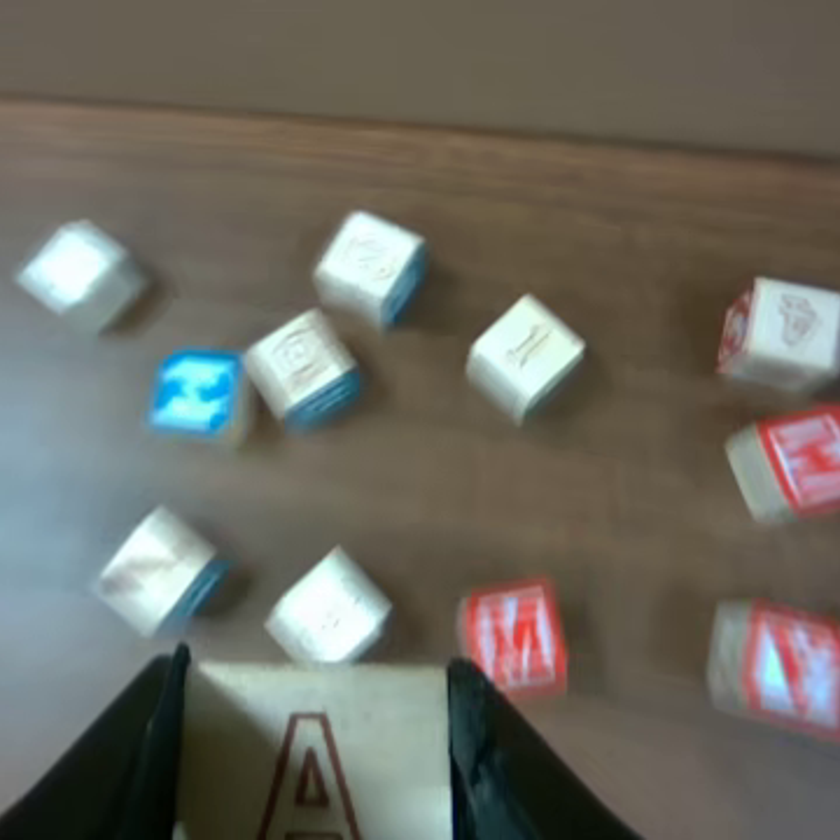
Is the pale cube located at (x=80, y=276) closer to the image's right edge than to its left edge?
Answer: no
Suppose the red-faced cube located at (x=512, y=617) is rotated so it points at the pale cube located at (x=80, y=276). Does it then point left or right in the camera's view?
Answer: left
